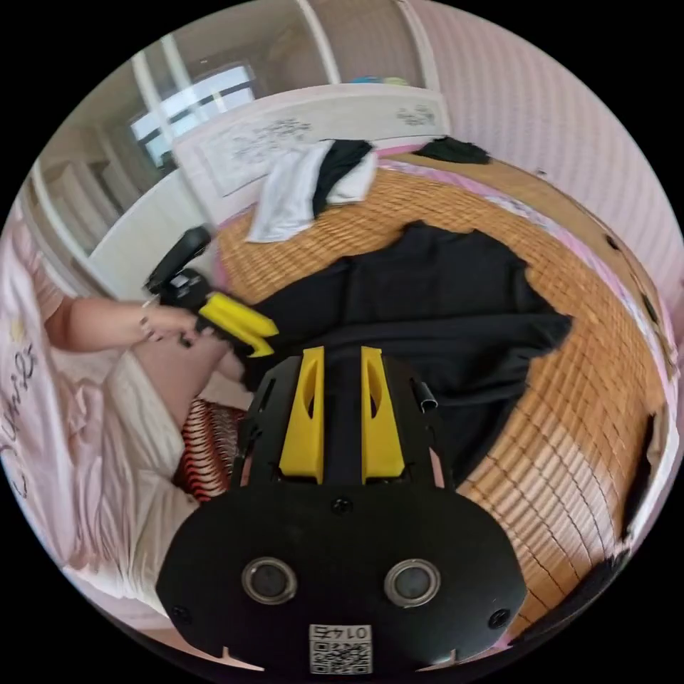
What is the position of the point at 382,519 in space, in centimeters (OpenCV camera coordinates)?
(1.0, 4.4, 4.0)

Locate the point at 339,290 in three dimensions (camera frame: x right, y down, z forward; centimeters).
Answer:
(-0.6, -10.5, 35.7)

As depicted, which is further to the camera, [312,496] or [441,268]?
[441,268]

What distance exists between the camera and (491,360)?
0.796 feet

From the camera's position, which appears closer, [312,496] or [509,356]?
[312,496]

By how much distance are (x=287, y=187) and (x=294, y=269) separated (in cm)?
27.6

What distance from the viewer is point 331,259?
0.41 m

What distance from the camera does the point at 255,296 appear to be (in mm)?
405

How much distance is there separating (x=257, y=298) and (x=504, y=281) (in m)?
0.51

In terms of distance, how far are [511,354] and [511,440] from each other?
0.406 feet

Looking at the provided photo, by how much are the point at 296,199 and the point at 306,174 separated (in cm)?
7.4

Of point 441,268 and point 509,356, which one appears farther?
point 441,268

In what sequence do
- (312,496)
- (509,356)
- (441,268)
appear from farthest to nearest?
(441,268)
(509,356)
(312,496)

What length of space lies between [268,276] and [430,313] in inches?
13.99

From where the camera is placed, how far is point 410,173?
617mm

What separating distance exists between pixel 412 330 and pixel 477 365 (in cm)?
10.8

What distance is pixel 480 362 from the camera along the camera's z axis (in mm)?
246

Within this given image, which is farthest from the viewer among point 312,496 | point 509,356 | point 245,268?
point 245,268

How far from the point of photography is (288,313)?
0.35m

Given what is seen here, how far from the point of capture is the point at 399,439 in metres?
0.07

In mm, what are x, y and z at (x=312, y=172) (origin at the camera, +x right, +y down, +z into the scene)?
(-76, -439, 382)

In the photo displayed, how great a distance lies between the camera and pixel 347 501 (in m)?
0.04

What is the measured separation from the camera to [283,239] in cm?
48.1
